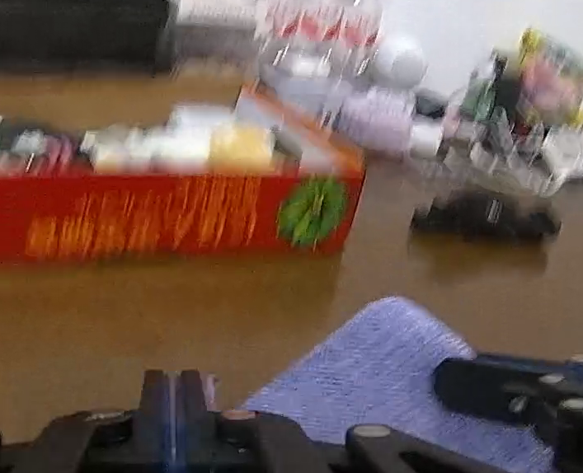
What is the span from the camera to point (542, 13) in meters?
0.959

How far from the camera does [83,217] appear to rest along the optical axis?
0.363 m

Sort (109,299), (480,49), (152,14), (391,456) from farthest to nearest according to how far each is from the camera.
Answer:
(480,49) > (152,14) > (109,299) > (391,456)

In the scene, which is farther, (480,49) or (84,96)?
(480,49)

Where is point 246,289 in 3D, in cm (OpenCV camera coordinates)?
(-2.9, 3.5, 40.2)

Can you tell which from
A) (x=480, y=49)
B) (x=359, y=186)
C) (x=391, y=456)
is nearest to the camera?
(x=391, y=456)

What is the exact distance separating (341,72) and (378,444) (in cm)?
76.0

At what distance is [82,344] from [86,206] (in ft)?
0.296

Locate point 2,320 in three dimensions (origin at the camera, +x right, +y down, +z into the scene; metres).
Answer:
(-0.160, 0.048, 0.316)

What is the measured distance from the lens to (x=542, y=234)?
586 millimetres

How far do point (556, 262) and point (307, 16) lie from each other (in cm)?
43.6

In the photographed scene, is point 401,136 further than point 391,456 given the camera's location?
Yes

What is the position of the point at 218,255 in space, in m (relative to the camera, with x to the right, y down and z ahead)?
(-0.051, 0.013, 0.428)

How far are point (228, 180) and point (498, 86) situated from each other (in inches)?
27.25

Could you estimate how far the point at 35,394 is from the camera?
0.273 m

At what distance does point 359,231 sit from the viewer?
0.526 m

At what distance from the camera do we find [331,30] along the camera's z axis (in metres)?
0.784

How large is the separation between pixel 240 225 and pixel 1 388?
202mm

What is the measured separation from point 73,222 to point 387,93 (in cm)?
59.2

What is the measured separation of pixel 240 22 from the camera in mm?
640

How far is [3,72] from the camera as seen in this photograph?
1.925 feet

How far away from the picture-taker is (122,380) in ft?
0.984

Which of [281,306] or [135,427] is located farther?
[281,306]
